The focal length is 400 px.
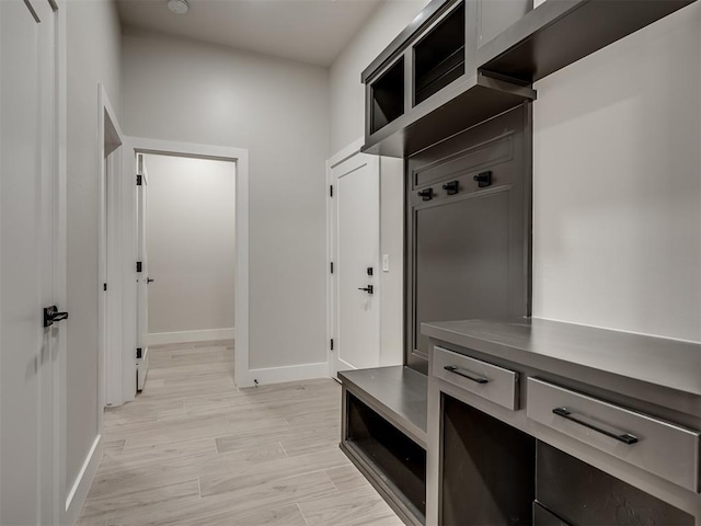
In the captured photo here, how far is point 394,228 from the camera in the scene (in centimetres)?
276

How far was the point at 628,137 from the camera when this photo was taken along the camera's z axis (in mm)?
1344

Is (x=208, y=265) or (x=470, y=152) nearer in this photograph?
(x=470, y=152)

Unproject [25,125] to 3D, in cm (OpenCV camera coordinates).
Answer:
(-103, -44, 127)

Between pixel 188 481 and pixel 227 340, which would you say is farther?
pixel 227 340

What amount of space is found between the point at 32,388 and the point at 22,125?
838mm

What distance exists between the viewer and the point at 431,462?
1523 millimetres

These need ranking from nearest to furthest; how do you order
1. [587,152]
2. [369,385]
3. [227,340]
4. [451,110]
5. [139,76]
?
1. [587,152]
2. [451,110]
3. [369,385]
4. [139,76]
5. [227,340]

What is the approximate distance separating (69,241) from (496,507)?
205 centimetres

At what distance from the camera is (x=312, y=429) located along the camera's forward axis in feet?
8.82

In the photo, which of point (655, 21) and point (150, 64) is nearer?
point (655, 21)

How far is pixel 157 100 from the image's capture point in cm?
335

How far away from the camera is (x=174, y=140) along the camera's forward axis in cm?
340

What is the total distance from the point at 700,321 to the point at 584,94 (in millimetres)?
871

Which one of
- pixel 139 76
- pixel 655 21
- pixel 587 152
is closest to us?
pixel 655 21

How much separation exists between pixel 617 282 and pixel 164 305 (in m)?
5.34

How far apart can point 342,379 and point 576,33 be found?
1974mm

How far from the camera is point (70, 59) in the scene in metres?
1.72

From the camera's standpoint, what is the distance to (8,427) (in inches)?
44.4

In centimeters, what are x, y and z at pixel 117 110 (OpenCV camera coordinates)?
(-174, -114, 301)

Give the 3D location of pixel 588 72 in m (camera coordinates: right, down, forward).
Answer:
(0.88, -0.70, 1.48)

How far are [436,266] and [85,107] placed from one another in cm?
200

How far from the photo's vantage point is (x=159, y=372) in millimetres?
4047
